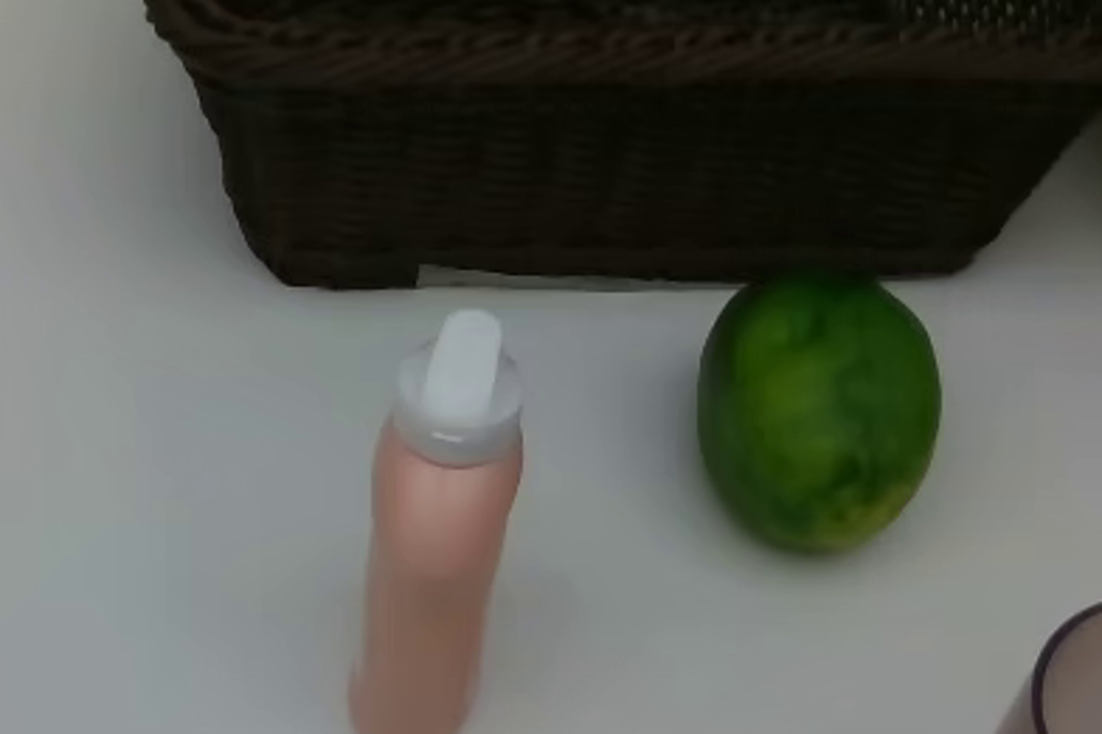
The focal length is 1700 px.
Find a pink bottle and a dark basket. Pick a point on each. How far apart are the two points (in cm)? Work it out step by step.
Pink bottle: at (434, 552), depth ≈ 36.7 cm
Dark basket: at (653, 102), depth ≈ 47.1 cm
Offset in the image plane ≈ 14.4 cm
Depth offset = 47.1 - 36.7 = 10.4 cm
Straight-line distance = sqrt(offset in the image plane^2 + depth offset^2) = sqrt(14.4^2 + 10.4^2) = 17.8 cm
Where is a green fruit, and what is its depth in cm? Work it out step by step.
Position in the image: (819, 411)
Edge pixels: (819, 277), (819, 555)
Span in the image = 555 - 277 = 278 px
Actual span ≈ 7.5 cm
Depth = focal length * actual span / span in the image = 1700 * 7.5 / 278 = 45.9 cm
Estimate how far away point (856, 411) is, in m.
0.441
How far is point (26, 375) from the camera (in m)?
0.504
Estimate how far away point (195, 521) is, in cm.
47.6
